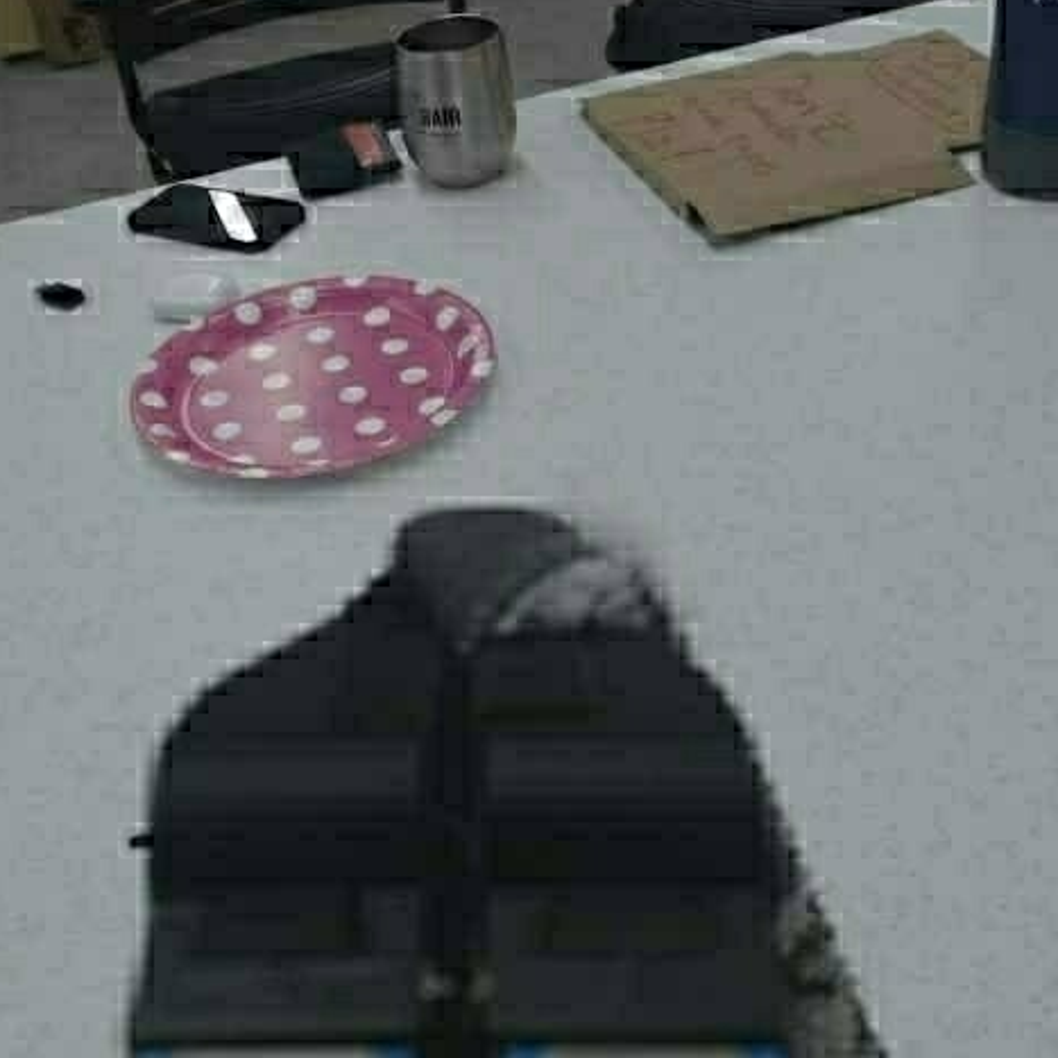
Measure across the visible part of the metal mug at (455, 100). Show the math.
Real span: about 7.7 cm
Edges: (399, 107), (512, 94)
Span in pixels = sqrt((512 - 399)^2 + (107 - 94)^2) = 114 px
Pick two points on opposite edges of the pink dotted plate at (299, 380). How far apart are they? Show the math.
Real span: about 20.6 cm
Edges: (132, 414), (492, 342)
Span in pixels = sqrt((492 - 132)^2 + (414 - 342)^2) = 367 px
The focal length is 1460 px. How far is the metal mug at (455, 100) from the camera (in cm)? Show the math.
Depth = focal length * real span / span in pixels = 1460 * 7.7 / 114 = 98.6 cm
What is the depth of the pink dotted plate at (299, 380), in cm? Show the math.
Depth = focal length * real span / span in pixels = 1460 * 20.6 / 367 = 82.0 cm
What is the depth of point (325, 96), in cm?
190.6
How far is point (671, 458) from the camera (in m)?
0.743
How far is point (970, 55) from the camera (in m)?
1.069
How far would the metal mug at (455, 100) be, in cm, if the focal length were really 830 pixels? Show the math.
Depth = focal length * real span / span in pixels = 830 * 7.7 / 114 = 56.1 cm
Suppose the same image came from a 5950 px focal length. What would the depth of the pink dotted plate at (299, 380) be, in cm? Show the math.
Depth = focal length * real span / span in pixels = 5950 * 20.6 / 367 = 334.0 cm
